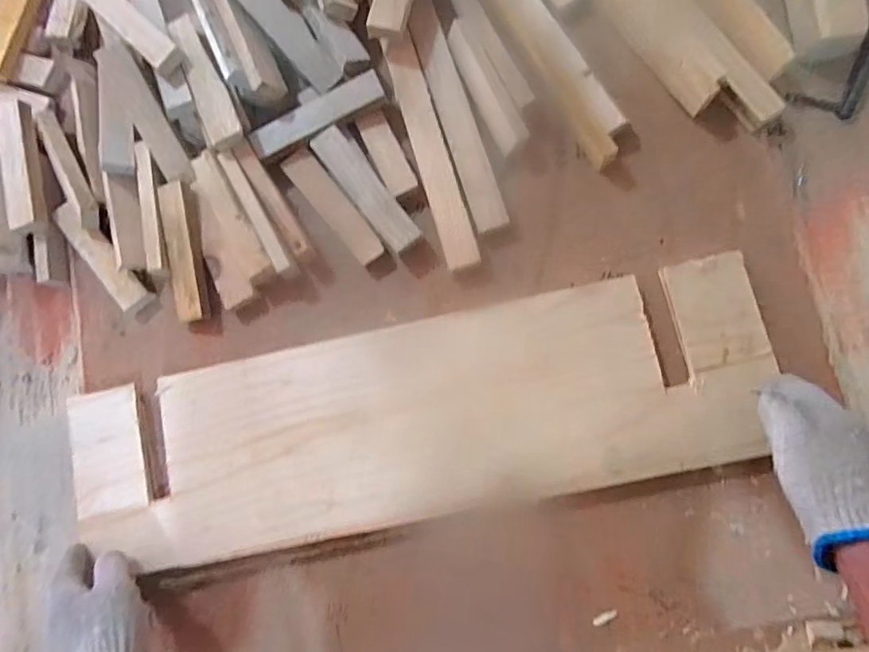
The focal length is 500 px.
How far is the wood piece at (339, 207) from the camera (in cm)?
56.8
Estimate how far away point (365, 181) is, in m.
0.54
